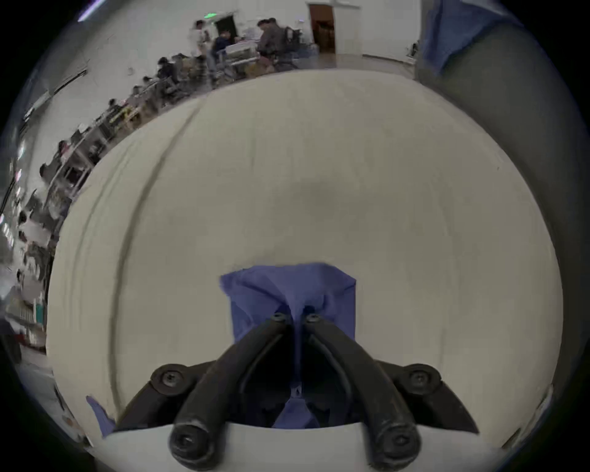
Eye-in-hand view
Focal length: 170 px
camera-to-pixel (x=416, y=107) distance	31 cm
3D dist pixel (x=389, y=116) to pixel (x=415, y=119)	8 cm
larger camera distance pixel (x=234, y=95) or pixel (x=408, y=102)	pixel (x=234, y=95)
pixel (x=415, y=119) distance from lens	29 cm
